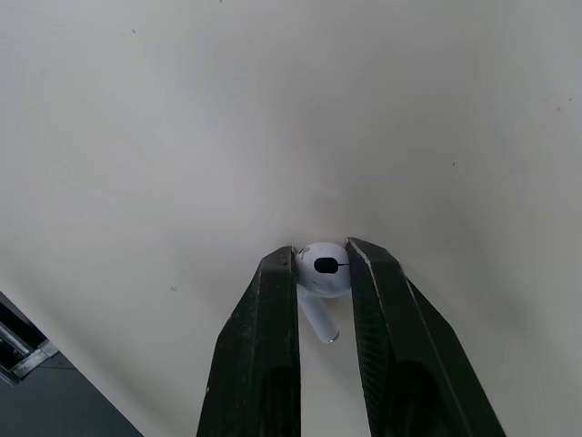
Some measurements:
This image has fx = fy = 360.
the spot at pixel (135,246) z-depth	4.1 inches
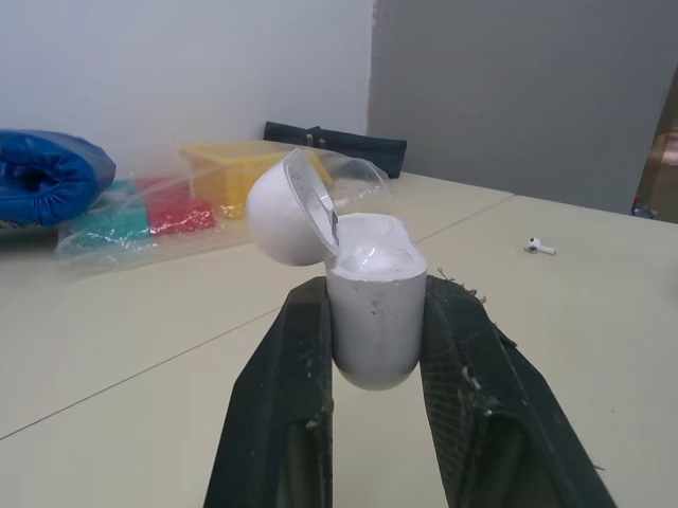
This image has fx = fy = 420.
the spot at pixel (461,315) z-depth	2.9 inches
